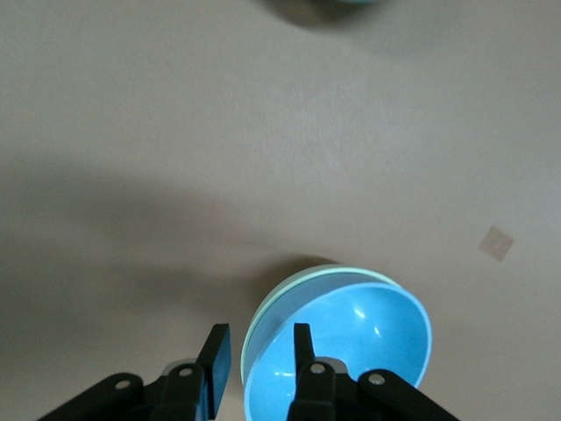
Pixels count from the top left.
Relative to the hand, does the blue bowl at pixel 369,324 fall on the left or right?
Right, I think.
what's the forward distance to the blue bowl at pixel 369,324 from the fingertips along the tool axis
Roughly 8.8 centimetres ahead of the tips.
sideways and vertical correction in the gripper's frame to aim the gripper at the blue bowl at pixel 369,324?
You'd move 7.5 centimetres to the right and 2.8 centimetres down.
